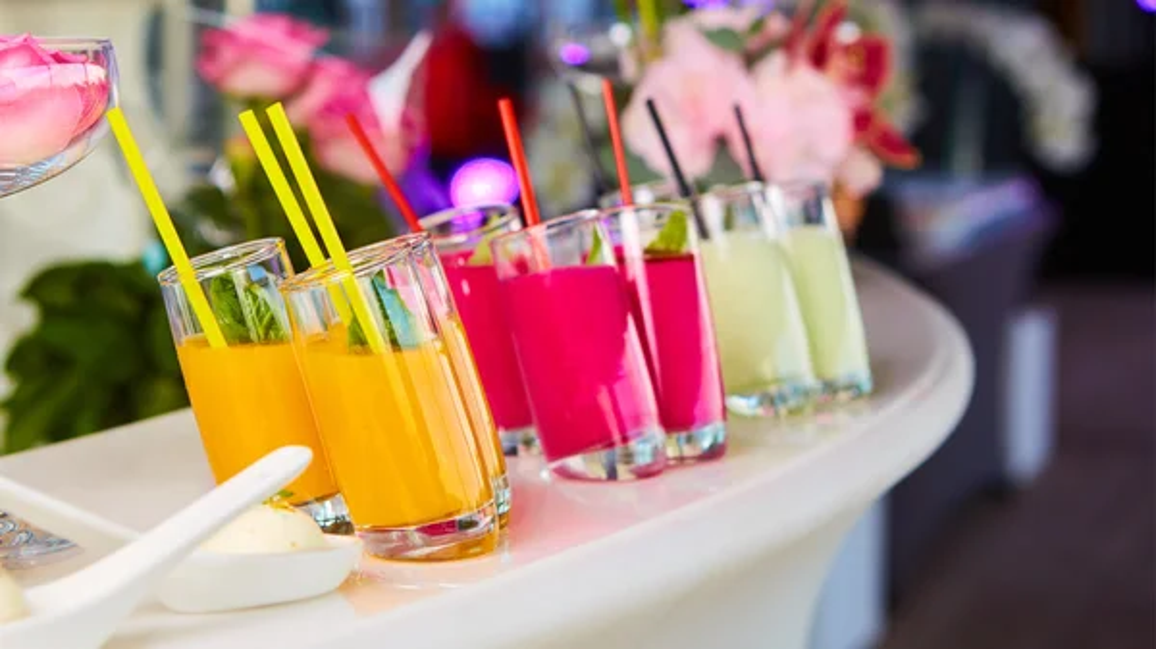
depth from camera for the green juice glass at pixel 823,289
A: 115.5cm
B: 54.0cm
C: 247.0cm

A: 115.5cm

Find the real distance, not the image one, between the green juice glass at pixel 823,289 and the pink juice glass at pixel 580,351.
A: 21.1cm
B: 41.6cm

A: 21.1cm

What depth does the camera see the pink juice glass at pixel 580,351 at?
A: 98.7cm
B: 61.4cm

A: 98.7cm

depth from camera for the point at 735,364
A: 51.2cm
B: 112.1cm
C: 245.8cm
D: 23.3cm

B: 112.1cm

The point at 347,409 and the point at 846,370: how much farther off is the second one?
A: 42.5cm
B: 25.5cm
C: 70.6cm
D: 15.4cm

B: 25.5cm

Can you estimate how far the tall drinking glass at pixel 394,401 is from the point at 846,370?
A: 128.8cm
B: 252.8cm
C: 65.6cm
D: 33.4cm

D: 33.4cm

